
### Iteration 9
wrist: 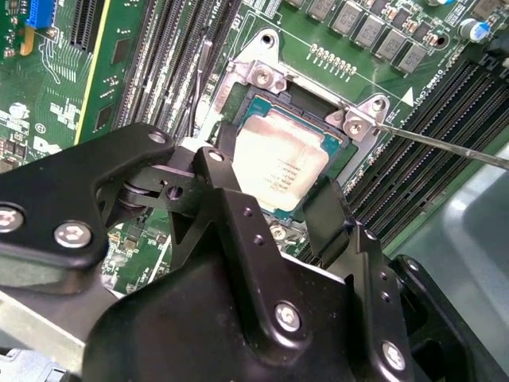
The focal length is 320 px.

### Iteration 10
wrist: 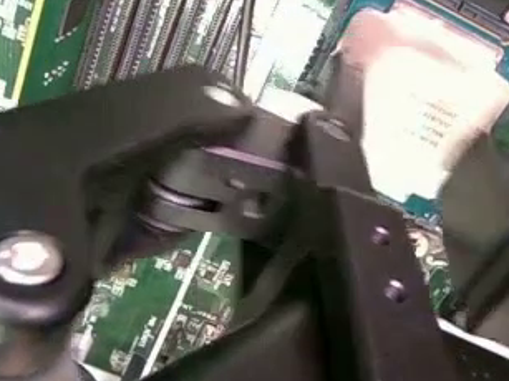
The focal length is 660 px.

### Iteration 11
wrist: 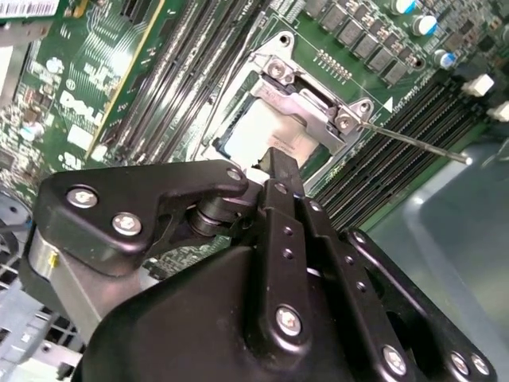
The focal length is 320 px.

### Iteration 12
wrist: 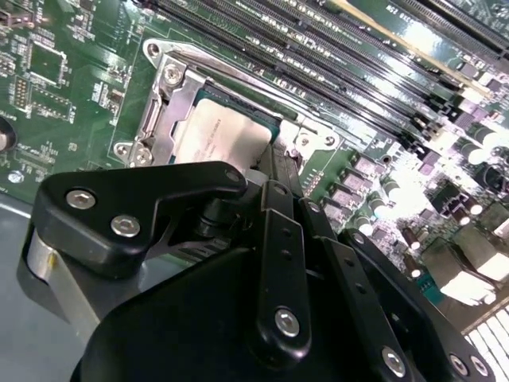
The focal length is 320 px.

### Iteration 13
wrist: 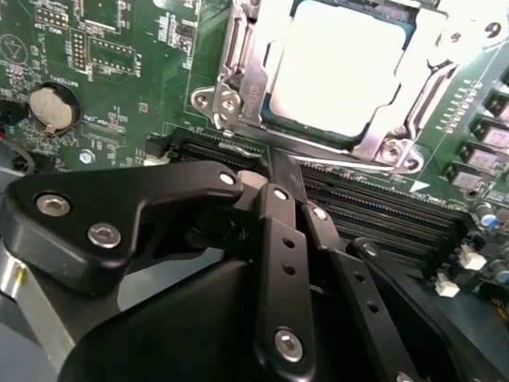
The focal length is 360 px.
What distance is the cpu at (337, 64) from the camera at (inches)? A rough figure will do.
Around 5 in.
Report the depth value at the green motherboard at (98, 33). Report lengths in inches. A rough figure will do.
About 6 in from the camera.
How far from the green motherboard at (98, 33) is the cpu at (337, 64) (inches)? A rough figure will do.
4 in or so.
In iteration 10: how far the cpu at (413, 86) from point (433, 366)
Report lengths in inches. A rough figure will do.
4 in or so.
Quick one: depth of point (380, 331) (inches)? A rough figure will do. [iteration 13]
Point (380, 331) sits about 3 in away.
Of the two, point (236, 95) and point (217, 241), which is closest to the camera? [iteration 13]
That would be point (217, 241).
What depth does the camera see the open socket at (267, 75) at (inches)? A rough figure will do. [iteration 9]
Close to 5 in.
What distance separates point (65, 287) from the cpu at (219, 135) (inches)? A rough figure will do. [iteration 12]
approx 4 in
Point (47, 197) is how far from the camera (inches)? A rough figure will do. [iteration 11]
The depth is 3 in.
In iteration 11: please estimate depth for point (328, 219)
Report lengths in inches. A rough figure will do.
Roughly 5 in.
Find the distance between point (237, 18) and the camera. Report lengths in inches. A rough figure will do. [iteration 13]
Roughly 5 in from the viewpoint.
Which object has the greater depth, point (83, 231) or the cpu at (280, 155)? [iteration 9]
My answer is the cpu at (280, 155).
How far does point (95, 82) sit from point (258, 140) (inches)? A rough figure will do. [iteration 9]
My estimate is 3 in.
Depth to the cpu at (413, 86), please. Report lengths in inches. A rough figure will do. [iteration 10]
Looks like 6 in.
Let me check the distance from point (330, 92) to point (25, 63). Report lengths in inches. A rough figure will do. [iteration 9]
It's about 5 in.
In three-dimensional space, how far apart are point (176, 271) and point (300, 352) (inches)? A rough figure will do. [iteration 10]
Roughly 5 in in a straight line.
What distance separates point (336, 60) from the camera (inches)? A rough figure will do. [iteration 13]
Somewhere near 5 in.
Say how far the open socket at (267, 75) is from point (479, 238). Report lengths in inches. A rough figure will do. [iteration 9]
About 5 in apart.
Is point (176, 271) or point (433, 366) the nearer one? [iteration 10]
Point (433, 366) sits closer.
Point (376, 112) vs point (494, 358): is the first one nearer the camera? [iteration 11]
nope
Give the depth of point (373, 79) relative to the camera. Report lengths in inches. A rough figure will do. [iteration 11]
I'd say 6 in.
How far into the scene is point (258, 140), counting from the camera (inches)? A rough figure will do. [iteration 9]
The camera is 6 in from point (258, 140).
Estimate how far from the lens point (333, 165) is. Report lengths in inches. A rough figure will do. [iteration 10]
4 in, roughly.
